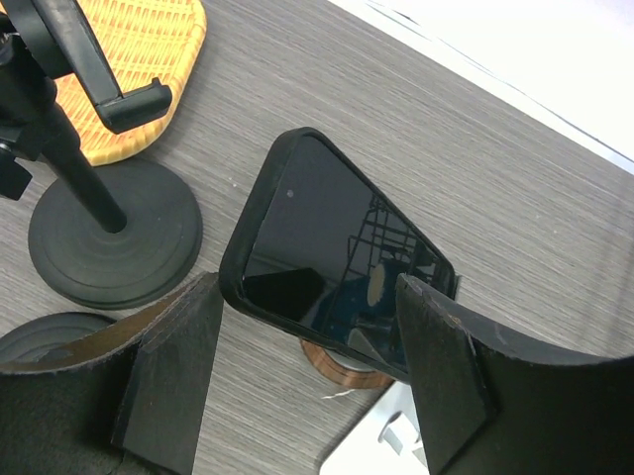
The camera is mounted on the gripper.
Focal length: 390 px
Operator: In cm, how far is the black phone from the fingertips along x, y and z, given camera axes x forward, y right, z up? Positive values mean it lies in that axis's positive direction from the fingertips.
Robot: (-0.1, 0.4, 1.5)
